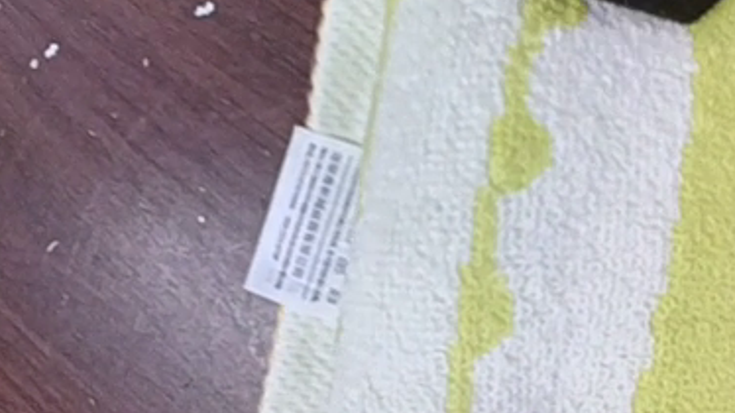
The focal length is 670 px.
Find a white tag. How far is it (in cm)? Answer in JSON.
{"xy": [301, 258], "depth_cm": 11.8}
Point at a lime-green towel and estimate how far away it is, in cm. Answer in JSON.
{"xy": [559, 327], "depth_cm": 9.0}
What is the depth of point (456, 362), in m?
0.091
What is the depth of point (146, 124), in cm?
14.6
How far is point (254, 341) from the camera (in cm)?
13.5
